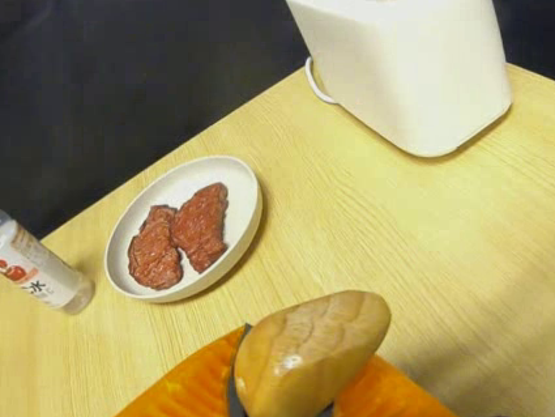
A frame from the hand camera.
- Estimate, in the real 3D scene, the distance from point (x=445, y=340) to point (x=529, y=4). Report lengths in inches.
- Around 23.6 in.
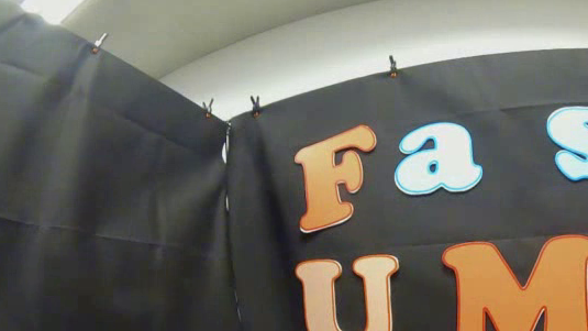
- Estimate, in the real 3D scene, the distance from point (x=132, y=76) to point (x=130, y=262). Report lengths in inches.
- Around 27.3 in.
